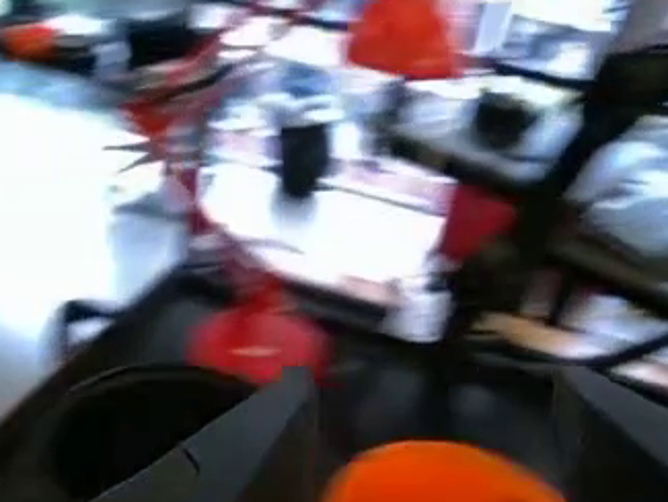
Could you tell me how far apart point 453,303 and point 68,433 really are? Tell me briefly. Straight line: 1.6 feet.
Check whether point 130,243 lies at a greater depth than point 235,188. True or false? False.
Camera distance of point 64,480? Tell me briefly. Close to 1.4 feet.
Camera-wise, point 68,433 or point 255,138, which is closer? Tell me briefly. Point 68,433 is closest.
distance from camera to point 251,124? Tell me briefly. The camera is 11.5 feet from point 251,124.
